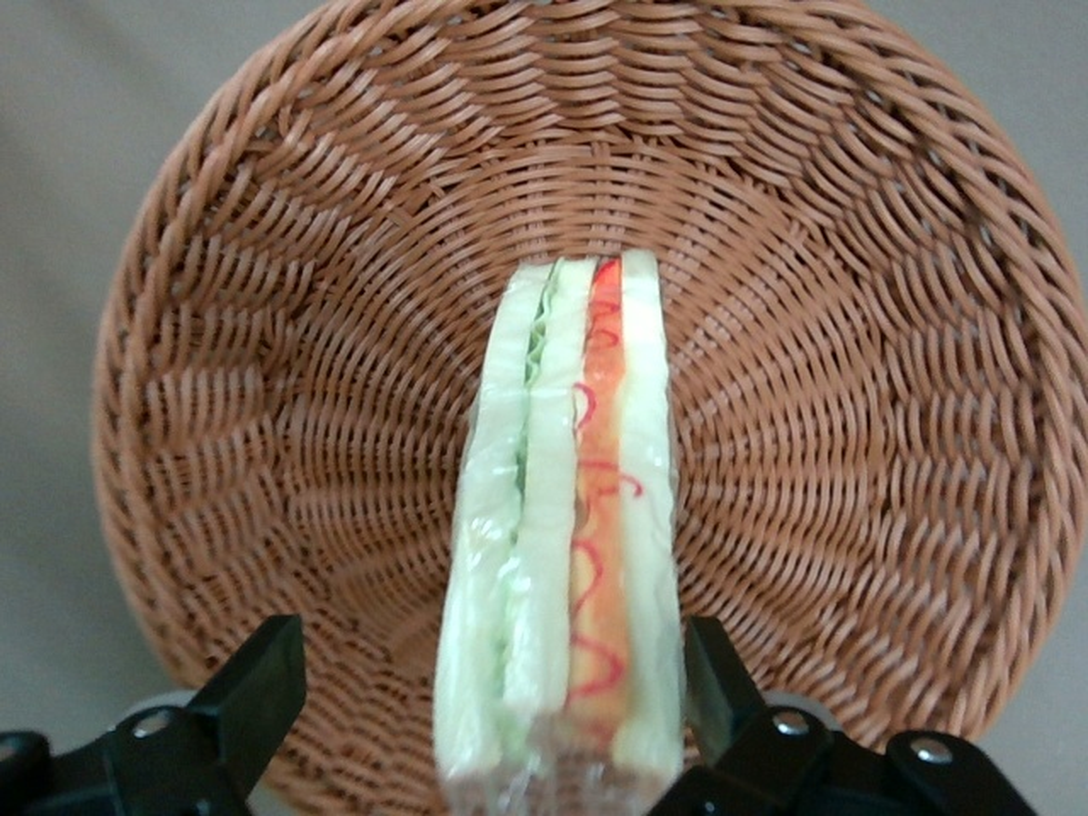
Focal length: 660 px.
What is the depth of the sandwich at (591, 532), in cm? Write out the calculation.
Physical size: about 5.0 cm
Edges: (454, 532), (674, 532)
Apparent size = 674 - 454 = 220 px
Distance from the camera = focal length * physical size / apparent size = 660 * 5.0 / 220 = 15.0 cm
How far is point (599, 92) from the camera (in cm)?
20.0
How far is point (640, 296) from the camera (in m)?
0.19
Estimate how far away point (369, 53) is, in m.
0.18
